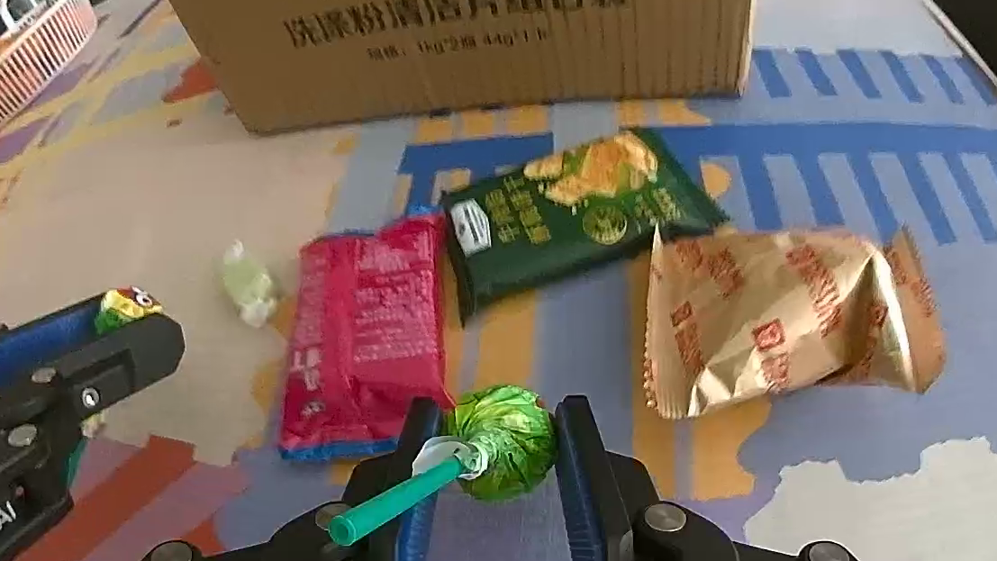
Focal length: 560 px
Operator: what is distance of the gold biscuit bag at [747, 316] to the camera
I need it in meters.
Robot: 0.112 m
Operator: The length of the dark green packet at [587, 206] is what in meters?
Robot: 0.083 m
